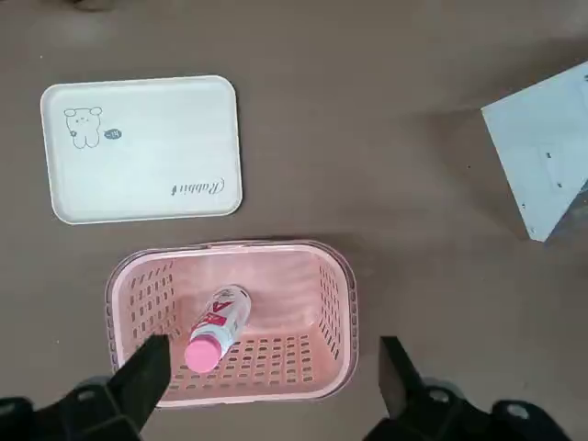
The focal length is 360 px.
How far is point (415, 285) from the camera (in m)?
0.60
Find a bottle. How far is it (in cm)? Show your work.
Position in the image: (217, 330)
Edge pixels: (199, 317), (235, 341)
Span in pixels = √((235 - 199)² + (341 - 317)²) = 43 px
Real span ≈ 5.5 cm
Depth = focal length × real span / span in pixels = 360 × 5.5 / 43 = 46.0 cm
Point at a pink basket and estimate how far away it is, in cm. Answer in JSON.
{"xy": [295, 353], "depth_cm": 53.3}
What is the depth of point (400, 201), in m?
0.59
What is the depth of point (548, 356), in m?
0.62
